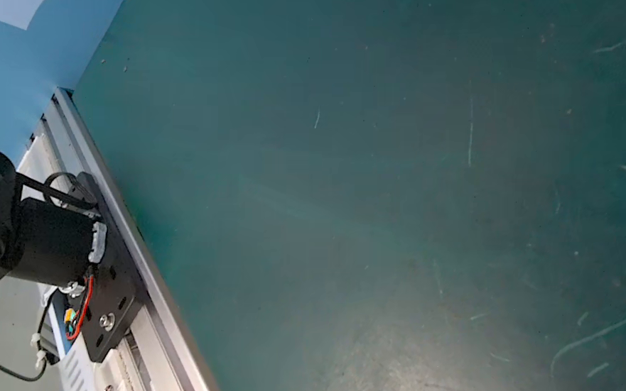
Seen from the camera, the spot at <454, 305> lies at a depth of 21.1 centimetres.
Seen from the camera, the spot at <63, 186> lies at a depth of 51.2 centimetres.
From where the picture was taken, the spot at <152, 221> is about 40.1 centimetres away.
